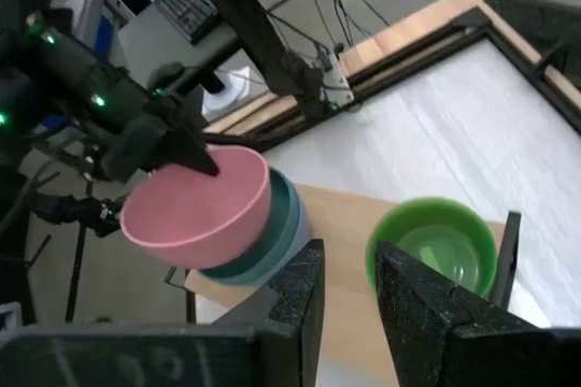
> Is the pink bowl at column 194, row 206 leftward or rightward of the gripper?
left
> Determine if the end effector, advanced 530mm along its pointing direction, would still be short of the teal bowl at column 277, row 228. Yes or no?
No.
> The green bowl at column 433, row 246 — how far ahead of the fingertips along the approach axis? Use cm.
22.5
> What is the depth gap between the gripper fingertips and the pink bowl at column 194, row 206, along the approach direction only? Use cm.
27.7
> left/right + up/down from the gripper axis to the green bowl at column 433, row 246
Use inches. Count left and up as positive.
[-4.3, -4.8]
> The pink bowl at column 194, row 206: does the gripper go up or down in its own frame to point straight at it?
down
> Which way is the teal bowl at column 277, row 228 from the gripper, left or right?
left
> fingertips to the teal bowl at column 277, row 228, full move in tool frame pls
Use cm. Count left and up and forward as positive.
[5.7, -11.4, 25.3]
